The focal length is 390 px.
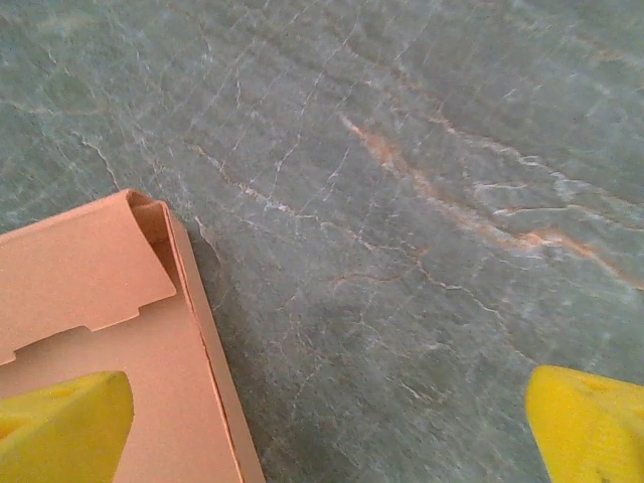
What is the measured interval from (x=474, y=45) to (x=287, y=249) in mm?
132

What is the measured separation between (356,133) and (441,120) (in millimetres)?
39

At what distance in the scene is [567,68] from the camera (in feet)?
0.606

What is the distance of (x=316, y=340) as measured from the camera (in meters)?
0.156

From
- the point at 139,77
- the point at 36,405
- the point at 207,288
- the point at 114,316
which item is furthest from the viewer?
the point at 139,77

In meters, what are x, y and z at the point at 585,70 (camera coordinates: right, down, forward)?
(0.123, -0.079, 0.184)

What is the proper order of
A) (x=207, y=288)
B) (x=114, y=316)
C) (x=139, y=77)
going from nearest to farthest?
(x=114, y=316)
(x=207, y=288)
(x=139, y=77)

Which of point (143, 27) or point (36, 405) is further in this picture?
point (143, 27)

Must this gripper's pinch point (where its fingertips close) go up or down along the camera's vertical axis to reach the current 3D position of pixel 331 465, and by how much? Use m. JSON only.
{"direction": "down", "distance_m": 0.050}

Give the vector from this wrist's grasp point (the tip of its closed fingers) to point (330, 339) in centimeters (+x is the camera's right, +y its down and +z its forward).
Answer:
(0.1, 0.5, 6.3)

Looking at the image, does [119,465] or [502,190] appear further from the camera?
[502,190]

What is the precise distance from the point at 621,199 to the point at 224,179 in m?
0.173

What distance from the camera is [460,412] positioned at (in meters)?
0.151

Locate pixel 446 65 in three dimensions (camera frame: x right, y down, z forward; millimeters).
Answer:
(57, -81, 184)

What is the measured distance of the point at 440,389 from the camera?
0.153 metres

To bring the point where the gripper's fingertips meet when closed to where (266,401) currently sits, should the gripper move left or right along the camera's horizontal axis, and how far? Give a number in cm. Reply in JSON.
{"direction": "left", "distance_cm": 2.3}

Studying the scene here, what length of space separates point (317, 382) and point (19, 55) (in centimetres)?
20.3

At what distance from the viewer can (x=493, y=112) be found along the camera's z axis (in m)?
0.179

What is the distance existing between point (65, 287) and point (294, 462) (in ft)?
0.335

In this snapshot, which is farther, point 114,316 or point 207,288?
point 207,288

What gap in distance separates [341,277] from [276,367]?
0.044 m

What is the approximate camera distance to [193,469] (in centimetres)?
14.5

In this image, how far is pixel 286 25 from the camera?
18.9 centimetres

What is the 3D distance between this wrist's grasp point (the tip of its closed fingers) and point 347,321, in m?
0.065

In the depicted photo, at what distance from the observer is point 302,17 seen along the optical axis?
0.190 meters

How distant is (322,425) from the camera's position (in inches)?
5.88

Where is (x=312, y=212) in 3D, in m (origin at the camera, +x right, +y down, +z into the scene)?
(-0.006, -0.011, 0.168)
